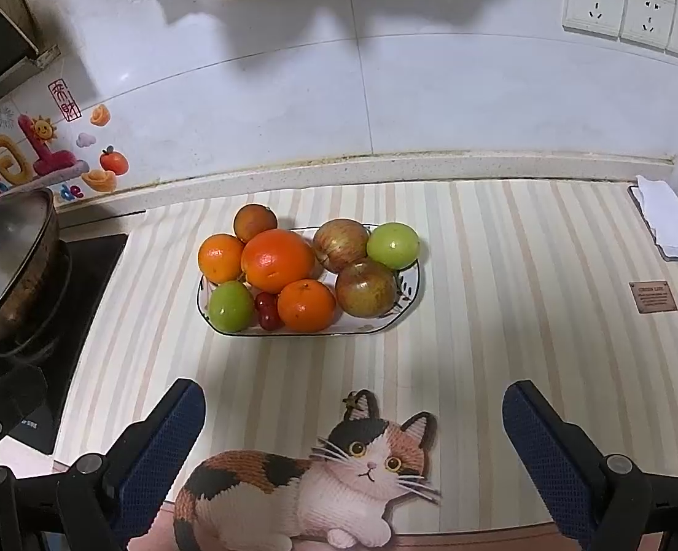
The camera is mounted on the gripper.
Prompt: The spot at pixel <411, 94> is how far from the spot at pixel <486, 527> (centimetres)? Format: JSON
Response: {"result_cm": 51.3}

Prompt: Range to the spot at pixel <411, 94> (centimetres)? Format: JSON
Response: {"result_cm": 45.8}

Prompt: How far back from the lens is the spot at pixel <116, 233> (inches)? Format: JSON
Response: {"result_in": 24.6}

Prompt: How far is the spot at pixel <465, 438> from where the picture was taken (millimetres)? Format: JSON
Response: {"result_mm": 337}

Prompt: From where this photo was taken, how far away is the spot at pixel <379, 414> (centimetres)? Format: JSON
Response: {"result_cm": 36.8}

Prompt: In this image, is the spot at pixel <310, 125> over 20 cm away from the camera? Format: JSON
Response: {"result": true}

